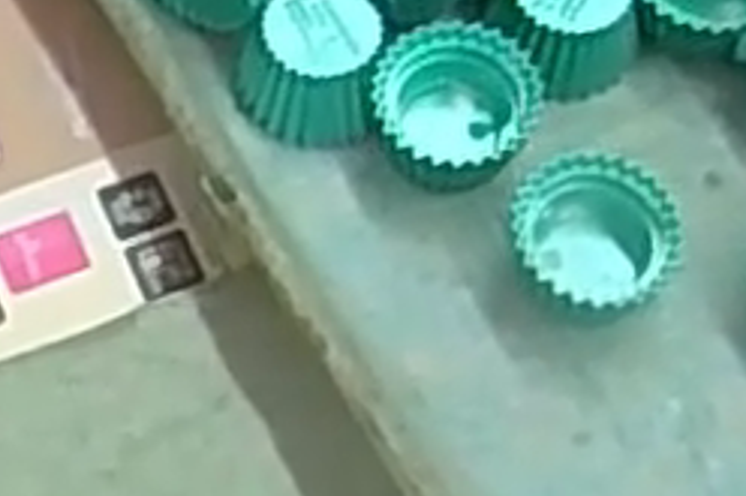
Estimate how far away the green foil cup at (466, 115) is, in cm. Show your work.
Edge pixels: (368, 104), (542, 104)
Actual size ≈ 3.4 cm
Size in the image = 542 - 368 = 174 px
Focal length ≈ 1940 px
Distance = focal length * actual size / size in the image = 1940 * 3.4 / 174 = 37.9 cm
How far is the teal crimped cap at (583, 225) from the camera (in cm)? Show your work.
Edge pixels: (508, 235), (681, 235)
Actual size ≈ 3.3 cm
Size in the image = 681 - 508 = 173 px
Distance = focal length * actual size / size in the image = 1940 * 3.3 / 173 = 37.0 cm
